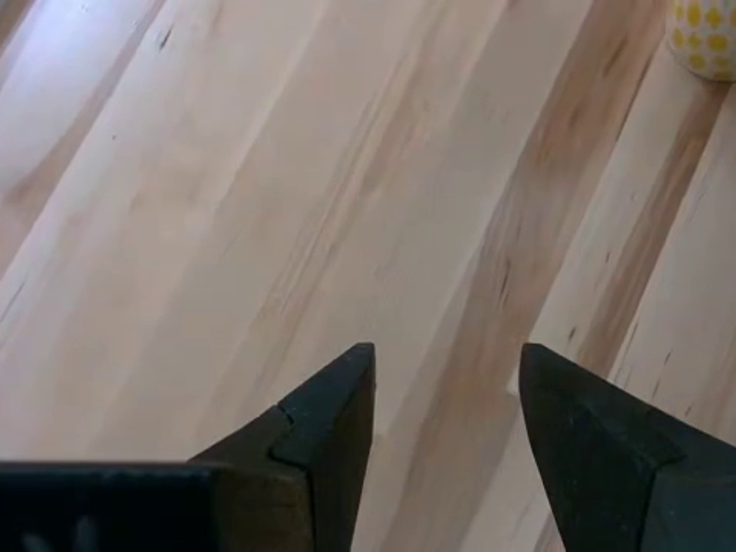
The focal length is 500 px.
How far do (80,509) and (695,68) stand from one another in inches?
12.49

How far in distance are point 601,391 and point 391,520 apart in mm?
196

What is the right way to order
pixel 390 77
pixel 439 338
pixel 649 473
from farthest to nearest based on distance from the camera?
pixel 390 77 > pixel 439 338 > pixel 649 473

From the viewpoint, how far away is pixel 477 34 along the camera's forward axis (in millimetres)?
275

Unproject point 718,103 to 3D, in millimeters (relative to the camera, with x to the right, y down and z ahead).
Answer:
(192, -95, 255)

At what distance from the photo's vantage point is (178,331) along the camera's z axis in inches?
10.55

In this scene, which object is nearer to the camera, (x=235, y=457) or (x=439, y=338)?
(x=235, y=457)

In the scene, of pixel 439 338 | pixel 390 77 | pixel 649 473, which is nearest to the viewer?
pixel 649 473

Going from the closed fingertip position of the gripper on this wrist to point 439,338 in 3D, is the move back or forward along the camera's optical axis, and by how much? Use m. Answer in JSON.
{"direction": "forward", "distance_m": 0.145}

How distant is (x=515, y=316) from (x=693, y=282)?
0.095 m

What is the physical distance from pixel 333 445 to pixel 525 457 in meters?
0.205

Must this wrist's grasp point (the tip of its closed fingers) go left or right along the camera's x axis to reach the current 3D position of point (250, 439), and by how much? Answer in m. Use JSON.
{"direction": "left", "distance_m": 0.035}

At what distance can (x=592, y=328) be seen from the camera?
24.6 centimetres

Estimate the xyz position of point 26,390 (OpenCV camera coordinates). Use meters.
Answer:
(-0.177, 0.060, 0.272)

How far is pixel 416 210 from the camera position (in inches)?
10.40

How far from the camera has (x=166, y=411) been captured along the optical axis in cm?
26.3

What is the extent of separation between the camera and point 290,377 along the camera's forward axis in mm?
259

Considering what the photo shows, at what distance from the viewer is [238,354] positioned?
0.263m

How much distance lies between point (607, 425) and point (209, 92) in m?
0.279

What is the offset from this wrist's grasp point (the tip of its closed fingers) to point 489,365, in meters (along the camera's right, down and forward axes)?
(0.043, 0.026, 0.141)

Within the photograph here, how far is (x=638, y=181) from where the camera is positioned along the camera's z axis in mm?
254

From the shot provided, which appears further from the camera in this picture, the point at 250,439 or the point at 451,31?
the point at 451,31

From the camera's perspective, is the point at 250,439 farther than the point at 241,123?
No

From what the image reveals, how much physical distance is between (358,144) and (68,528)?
0.252 m

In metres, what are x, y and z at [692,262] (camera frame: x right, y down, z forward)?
(0.169, -0.007, 0.245)

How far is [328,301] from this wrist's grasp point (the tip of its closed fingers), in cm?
15.9

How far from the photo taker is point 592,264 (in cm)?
25.0
